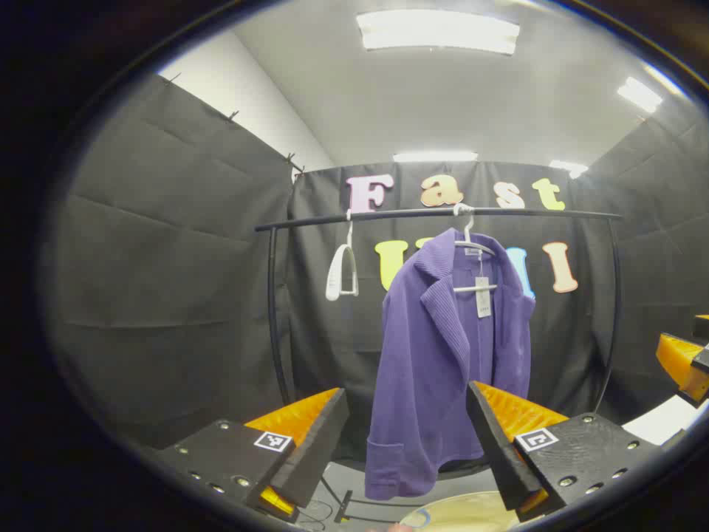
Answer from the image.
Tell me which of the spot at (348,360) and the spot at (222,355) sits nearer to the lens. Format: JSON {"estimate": "spot at (222,355)"}
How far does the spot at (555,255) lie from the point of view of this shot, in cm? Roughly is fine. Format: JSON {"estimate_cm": 80}
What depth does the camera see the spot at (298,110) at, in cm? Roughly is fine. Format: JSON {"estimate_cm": 220}
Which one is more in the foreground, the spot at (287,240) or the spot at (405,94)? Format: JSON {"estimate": "spot at (287,240)"}
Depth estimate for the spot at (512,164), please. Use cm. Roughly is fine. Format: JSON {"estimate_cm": 109}
